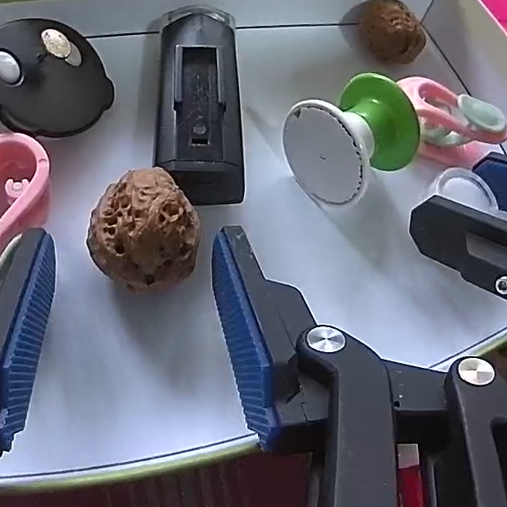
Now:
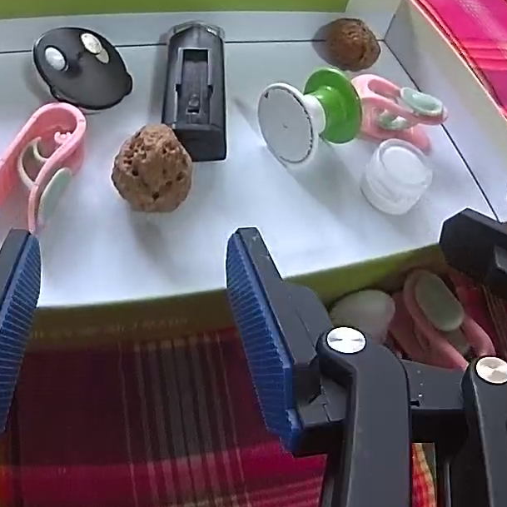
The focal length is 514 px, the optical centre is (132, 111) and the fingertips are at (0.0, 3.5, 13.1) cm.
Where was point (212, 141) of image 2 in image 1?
[226, 183]
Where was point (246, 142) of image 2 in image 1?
[266, 172]
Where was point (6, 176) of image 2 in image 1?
out of view
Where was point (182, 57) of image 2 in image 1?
[181, 58]
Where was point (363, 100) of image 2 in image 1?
[417, 114]
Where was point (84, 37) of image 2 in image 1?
[46, 34]
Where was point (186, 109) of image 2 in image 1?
[190, 138]
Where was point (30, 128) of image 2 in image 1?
out of view
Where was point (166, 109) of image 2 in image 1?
[162, 137]
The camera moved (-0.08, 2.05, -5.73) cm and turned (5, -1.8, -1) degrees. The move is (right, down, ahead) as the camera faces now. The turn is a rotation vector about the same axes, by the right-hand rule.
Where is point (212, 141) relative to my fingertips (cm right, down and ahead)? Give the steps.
Match in image 1: (226, 183)
Lens distortion: small
Without the rotation = (226, 183) rotated by (-5, 1.8, 1) degrees = (243, 232)
Shift in y = 232 - 141 = 91 px
Pixels from centre = 232 - 111 = 121 px
Depth = (focal length * move down - pixels from centre * move ahead) / shift = (514 * 2.05 - 121 * (-5.73)) / 91 = (1053.7 - (-693.33)) / 91 = 1747.03 / 91 = 19.2 cm
Right of the camera = (x - centre x) * depth / focal length = (212 - 132) * 19.2 / 514 = 3.0 cm
Down from the camera = (y - centre y) * depth / focal length = (141 - 111) * 19.2 / 514 = 1.1 cm
Offset = (right, down, depth) - fingertips = (3.0, 1.1, 19.2) - (0.0, 3.5, 13.1) = (3.0, -2.4, 6.1) cm
Would the fingertips close on that exact spot? no
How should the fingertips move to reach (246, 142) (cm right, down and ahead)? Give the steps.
Match in image 1: (266, 172)
Lens distortion: small
Without the rotation = (266, 172) rotated by (-5, 1.8, 1) degrees = (284, 221)
Shift in y = 221 - 142 = 79 px
Pixels from centre = 221 - 111 = 110 px
Depth = (focal length * move down - pixels from centre * move ahead) / shift = (514 * 2.05 - 110 * (-5.73)) / 79 = (1053.7 - (-630.3)) / 79 = 1684 / 79 = 21.3 cm
Right of the camera = (x - centre x) * depth / focal length = (246 - 132) * 21.3 / 514 = 4.7 cm
Down from the camera = (y - centre y) * depth / focal length = (142 - 111) * 21.3 / 514 = 1.3 cm
Offset = (right, down, depth) - fingertips = (4.7, 1.3, 21.3) - (0.0, 3.5, 13.1) = (4.7, -2.2, 8.2) cm
Would the fingertips close on that exact spot? no
